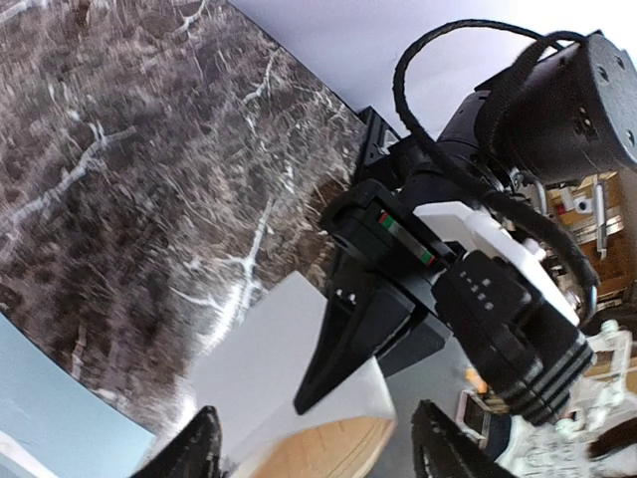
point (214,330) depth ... 34 centimeters
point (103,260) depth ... 28 centimeters
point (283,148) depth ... 49 centimeters
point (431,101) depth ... 66 centimeters
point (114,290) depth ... 28 centimeters
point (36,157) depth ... 26 centimeters
